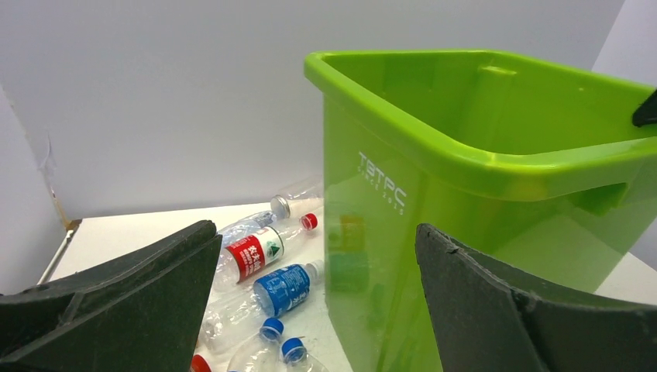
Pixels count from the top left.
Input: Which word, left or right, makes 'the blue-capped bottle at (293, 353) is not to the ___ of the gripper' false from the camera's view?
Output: left
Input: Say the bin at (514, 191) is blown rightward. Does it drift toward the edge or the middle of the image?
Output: the edge
